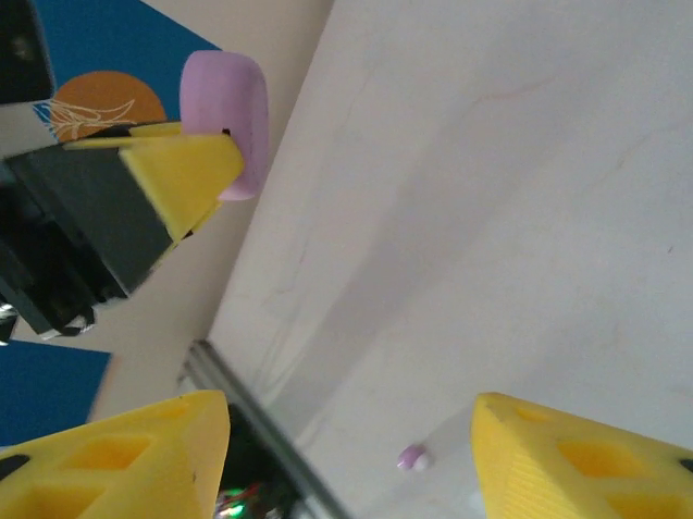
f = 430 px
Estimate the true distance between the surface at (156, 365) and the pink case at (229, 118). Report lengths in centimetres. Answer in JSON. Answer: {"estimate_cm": 70.2}
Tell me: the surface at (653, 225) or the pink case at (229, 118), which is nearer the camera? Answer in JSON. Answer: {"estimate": "pink case at (229, 118)"}
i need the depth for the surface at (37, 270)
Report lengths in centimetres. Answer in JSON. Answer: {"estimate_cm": 16.0}
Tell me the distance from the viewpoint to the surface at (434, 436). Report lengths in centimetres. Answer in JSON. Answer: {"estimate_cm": 34.6}
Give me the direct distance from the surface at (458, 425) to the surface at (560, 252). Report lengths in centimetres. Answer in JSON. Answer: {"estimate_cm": 15.3}
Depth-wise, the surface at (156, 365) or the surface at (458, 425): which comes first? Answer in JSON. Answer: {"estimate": "surface at (458, 425)"}
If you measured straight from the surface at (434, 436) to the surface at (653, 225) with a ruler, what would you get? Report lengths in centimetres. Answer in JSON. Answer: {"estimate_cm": 22.0}
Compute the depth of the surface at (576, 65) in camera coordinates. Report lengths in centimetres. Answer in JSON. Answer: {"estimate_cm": 34.3}
